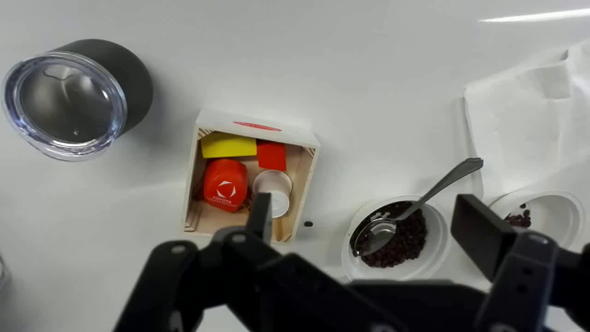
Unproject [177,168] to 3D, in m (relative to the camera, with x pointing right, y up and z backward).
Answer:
(-0.147, -0.001, -0.414)

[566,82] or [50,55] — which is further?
[566,82]

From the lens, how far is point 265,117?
0.404 m

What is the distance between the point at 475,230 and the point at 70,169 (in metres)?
0.426

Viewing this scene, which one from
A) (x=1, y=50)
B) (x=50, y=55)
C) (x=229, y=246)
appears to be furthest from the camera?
(x=1, y=50)

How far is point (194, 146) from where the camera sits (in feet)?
1.138

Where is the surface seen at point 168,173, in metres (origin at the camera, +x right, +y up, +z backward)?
(-0.159, -0.007, -0.415)

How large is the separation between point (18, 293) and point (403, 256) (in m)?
0.531

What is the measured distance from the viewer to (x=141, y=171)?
0.410 meters

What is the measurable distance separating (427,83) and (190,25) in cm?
28.3

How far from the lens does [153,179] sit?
0.415 m

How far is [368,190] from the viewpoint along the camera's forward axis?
1.518 ft

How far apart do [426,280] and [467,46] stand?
33.4cm

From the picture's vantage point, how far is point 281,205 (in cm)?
39.4

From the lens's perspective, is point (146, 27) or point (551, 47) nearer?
point (146, 27)

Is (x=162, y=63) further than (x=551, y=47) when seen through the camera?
No

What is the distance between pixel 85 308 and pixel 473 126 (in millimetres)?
590

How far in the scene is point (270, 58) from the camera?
0.378m

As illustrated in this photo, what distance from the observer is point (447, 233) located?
1.588ft

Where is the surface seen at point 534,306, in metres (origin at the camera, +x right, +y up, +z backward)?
(0.054, -0.032, -0.078)

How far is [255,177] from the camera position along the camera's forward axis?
409mm

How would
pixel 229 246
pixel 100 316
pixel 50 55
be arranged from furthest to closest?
pixel 100 316 > pixel 50 55 > pixel 229 246

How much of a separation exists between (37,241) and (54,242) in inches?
0.73
